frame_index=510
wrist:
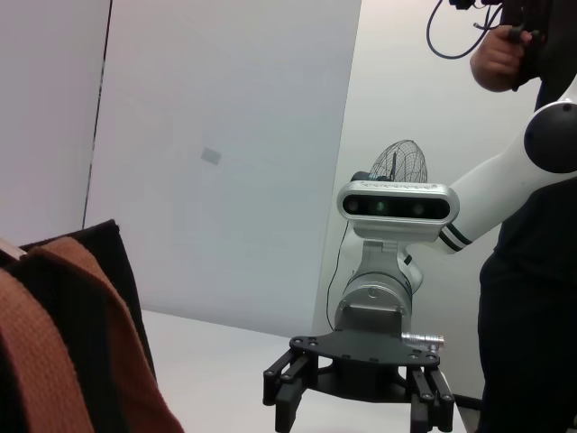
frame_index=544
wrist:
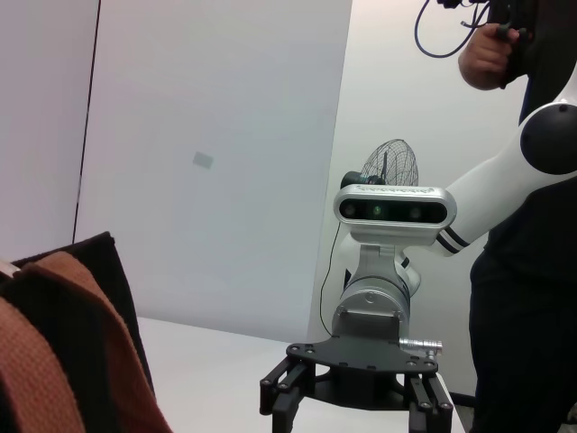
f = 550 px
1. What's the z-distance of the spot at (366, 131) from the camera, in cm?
213.3
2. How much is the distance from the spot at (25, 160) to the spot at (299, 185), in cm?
38.8
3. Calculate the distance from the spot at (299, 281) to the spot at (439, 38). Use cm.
155.7
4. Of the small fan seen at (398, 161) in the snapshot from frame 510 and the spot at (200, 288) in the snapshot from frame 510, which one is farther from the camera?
small fan seen at (398, 161) in the snapshot from frame 510
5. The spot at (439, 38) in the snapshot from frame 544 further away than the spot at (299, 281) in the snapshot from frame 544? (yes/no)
yes
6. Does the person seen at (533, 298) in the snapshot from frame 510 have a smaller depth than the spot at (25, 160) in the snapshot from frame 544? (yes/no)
no
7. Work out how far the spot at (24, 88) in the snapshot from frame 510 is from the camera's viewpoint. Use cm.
71.6
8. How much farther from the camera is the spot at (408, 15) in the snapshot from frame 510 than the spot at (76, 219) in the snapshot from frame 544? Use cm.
119.1
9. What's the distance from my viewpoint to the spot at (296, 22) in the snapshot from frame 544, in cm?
81.7
